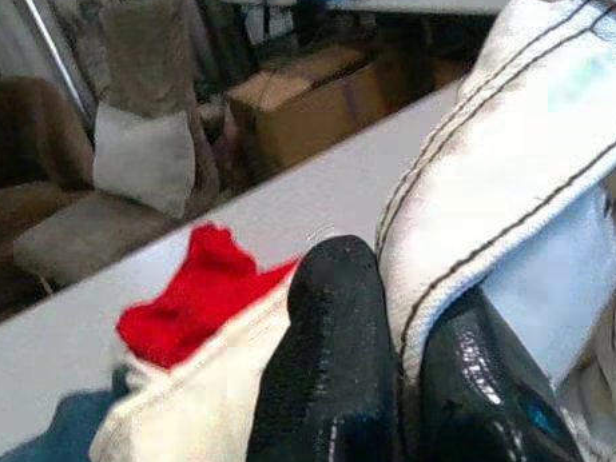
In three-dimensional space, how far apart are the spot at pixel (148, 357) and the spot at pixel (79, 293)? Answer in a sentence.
I get 25.3 cm.
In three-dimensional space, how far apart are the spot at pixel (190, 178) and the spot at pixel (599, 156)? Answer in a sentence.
I get 123.0 cm.
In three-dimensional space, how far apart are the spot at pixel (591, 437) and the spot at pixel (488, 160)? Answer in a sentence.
I get 29.5 cm.
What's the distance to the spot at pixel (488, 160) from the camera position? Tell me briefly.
Somewhere near 8.8 cm.
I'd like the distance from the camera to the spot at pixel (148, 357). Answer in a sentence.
I'd say 40.1 cm.
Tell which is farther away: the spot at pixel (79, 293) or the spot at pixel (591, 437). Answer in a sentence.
The spot at pixel (79, 293) lies farther out.
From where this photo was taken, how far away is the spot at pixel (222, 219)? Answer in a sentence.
That's 66.1 cm.
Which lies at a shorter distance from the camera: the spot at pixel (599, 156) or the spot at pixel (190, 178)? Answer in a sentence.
The spot at pixel (599, 156) is closer to the camera.
